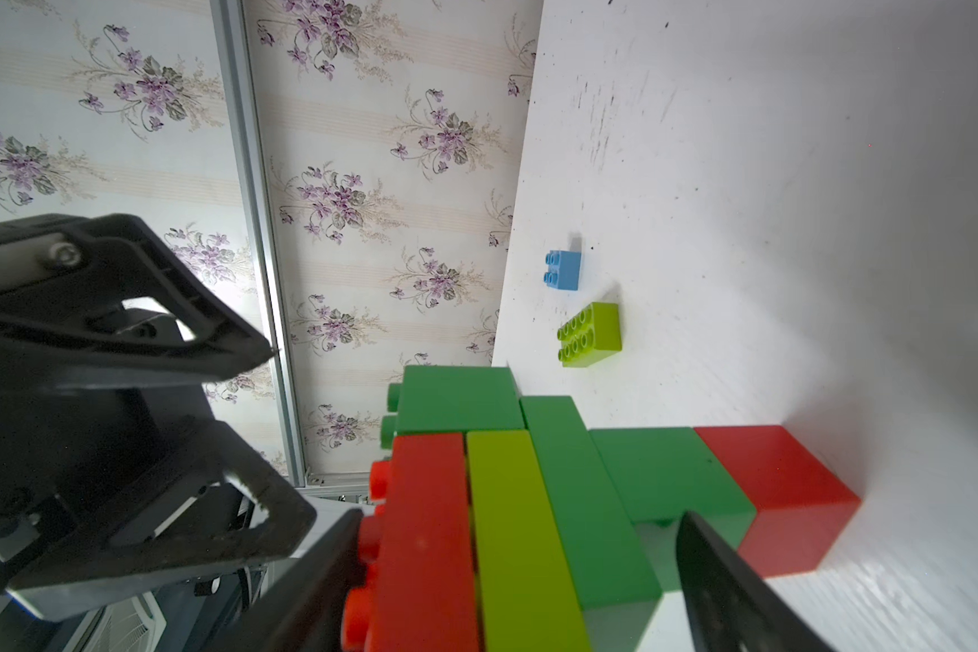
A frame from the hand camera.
Input: Tell me how much farther the gripper must advance to line up with the small blue brick at (564, 263). [cm]
Output: Along where the gripper points, the separation between its tips and the small blue brick at (564, 263) is 23.7 centimetres.
Input: How much farther forward along the approach axis is the lime brick at (590, 336) than the fingertips (cm)?
Output: Moving straight along its axis, the tool tip reaches the level of the lime brick at (590, 336) after 15.7 centimetres.
Input: Left or right: where is the lime brick at (590, 336) relative to the jaws?
Output: The lime brick at (590, 336) lies to the gripper's right.
Input: Please say whether the small blue brick at (564, 263) lies to the right of the robot's hand.
Output: Yes.
